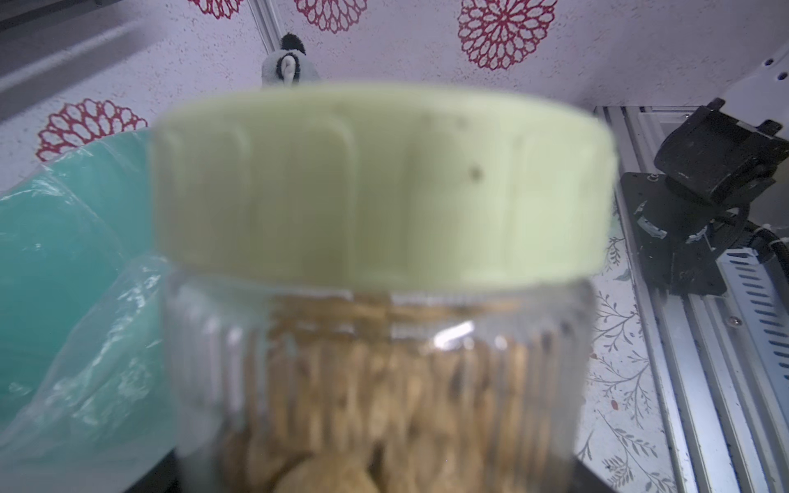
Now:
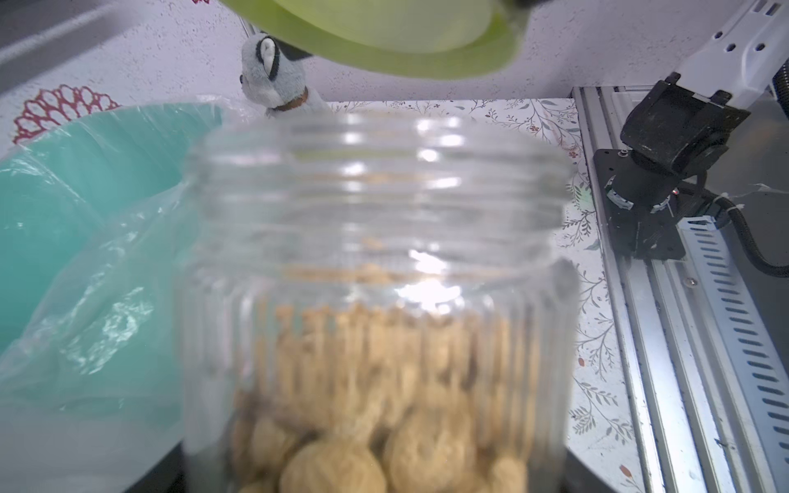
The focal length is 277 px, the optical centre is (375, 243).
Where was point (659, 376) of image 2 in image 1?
[703, 426]
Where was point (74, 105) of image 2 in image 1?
[97, 118]
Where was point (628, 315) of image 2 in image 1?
[664, 354]
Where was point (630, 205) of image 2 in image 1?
[663, 234]
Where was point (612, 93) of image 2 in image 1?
[638, 113]
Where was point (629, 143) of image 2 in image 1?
[664, 169]
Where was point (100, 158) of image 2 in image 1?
[121, 179]
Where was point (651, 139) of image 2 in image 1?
[689, 166]
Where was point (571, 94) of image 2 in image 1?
[594, 113]
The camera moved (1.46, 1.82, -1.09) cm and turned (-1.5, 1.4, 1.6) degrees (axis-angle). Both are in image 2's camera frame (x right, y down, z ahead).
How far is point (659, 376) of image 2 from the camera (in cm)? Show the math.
Same point in image 1: (703, 426)
Lens distortion: small, but non-square pixels can throw off triangulation
Estimated depth ≈ 28.1 cm
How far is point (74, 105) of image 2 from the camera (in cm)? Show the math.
Same point in image 1: (97, 118)
Lens distortion: small
Corrected for the turn = (97, 118) rotated by (1.5, -1.4, -1.6) degrees = (76, 114)
Disparity in y = 114 − 105 = 9 px, too small to triangulate
Estimated depth ≈ 41.9 cm
